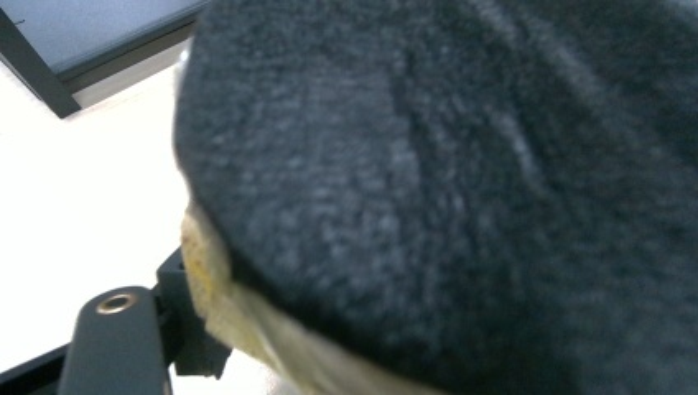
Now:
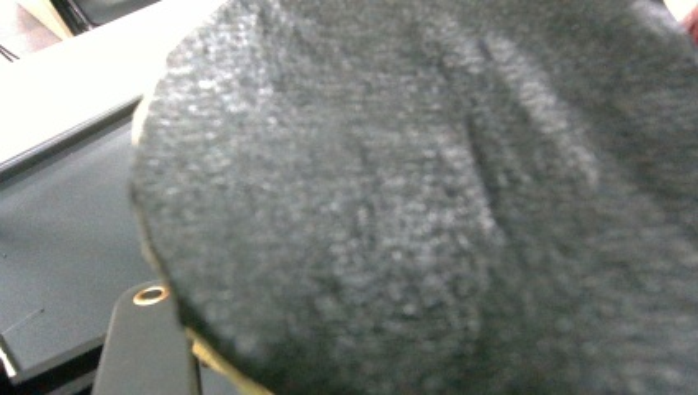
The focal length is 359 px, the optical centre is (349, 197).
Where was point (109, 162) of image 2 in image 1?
out of view
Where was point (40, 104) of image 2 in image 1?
out of view
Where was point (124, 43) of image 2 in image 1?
out of view
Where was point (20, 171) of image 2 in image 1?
out of view
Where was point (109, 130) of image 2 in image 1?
out of view
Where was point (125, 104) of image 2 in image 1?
out of view
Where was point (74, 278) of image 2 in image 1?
out of view
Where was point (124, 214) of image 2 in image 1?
out of view
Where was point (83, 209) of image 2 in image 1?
out of view
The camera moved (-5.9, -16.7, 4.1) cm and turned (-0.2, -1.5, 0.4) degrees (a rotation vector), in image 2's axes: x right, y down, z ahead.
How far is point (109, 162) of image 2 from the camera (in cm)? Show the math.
In image 1: out of view, so can't triangulate
Depth by eye ≈ 21.0 cm
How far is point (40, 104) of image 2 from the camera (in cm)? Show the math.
In image 1: out of view, so can't triangulate
Depth by eye ≈ 24.6 cm
